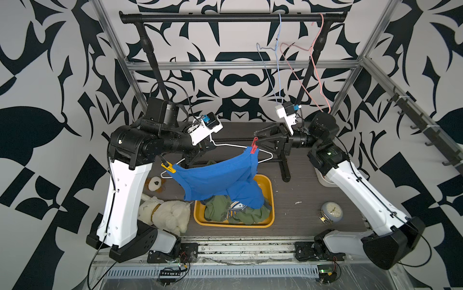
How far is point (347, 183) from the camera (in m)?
0.47
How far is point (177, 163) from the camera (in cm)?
57.4
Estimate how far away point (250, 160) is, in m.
0.61
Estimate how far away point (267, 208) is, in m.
0.82
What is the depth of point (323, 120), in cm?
49.2
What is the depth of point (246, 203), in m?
0.78
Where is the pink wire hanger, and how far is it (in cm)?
(311, 96), 115.3 cm
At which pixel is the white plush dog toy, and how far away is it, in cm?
(173, 216), 74.1 cm
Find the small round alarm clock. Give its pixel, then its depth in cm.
(333, 210), 82.7 cm
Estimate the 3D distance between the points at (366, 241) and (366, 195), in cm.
11.7
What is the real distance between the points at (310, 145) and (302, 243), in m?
0.47
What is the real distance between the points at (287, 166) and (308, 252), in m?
0.40
